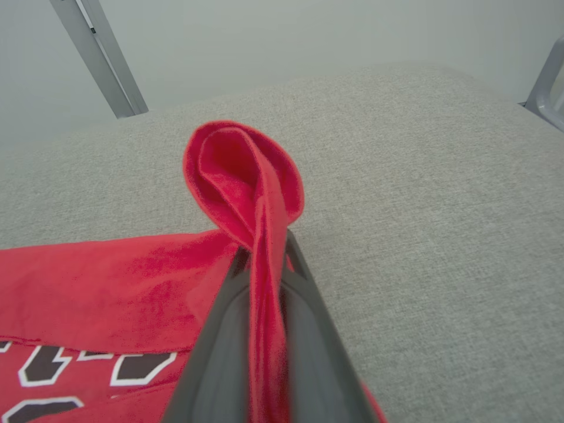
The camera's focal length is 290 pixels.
* **pixel x=349, y=259 camera depth:** 16.9 centimetres.
* **pixel x=144, y=90 camera depth:** 58.4 centimetres.
* **pixel x=502, y=366 camera depth:** 13.1 centimetres.
* **pixel x=518, y=56 camera depth:** 68.4 centimetres.
* **pixel x=525, y=239 camera depth:** 17.2 centimetres.
* **pixel x=267, y=36 camera depth:** 55.5 centimetres.
